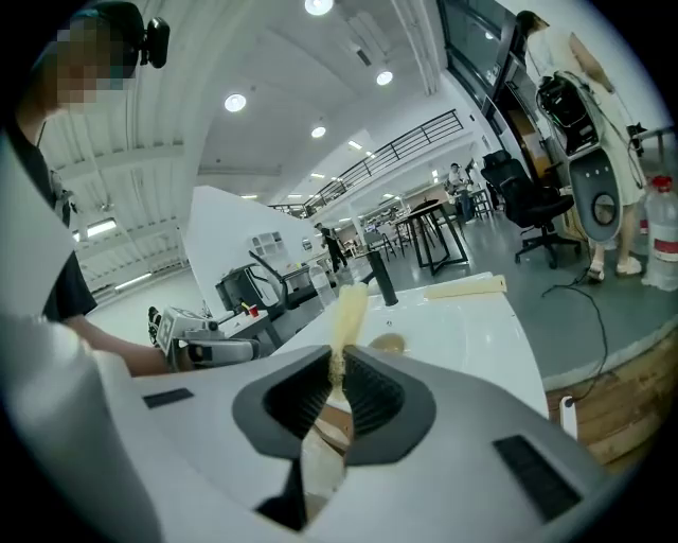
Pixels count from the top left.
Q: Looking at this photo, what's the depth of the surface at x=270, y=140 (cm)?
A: 466 cm from the camera.
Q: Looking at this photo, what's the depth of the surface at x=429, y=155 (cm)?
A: 430 cm from the camera.
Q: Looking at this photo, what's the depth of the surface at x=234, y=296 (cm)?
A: 238 cm from the camera.
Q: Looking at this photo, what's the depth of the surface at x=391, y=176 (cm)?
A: 515 cm from the camera.
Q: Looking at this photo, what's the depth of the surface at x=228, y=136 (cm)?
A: 362 cm from the camera.
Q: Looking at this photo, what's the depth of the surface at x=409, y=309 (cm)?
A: 42 cm from the camera.
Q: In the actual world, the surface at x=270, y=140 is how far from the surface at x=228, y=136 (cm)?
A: Roughly 154 cm in a straight line.
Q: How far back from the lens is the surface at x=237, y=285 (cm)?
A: 231 cm from the camera.
